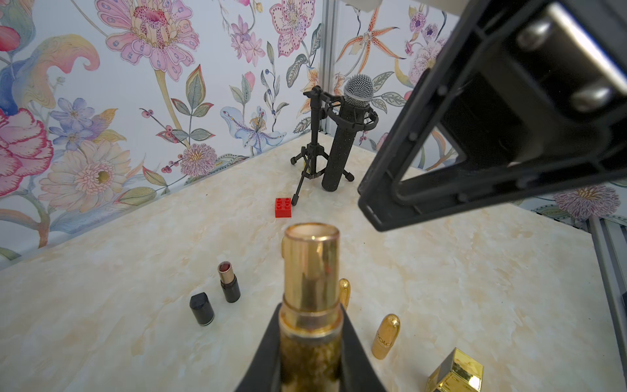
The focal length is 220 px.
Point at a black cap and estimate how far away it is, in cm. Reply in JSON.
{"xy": [199, 302], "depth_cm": 26.4}
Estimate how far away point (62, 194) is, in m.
0.38
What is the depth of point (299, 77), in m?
0.69
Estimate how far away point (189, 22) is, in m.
0.43
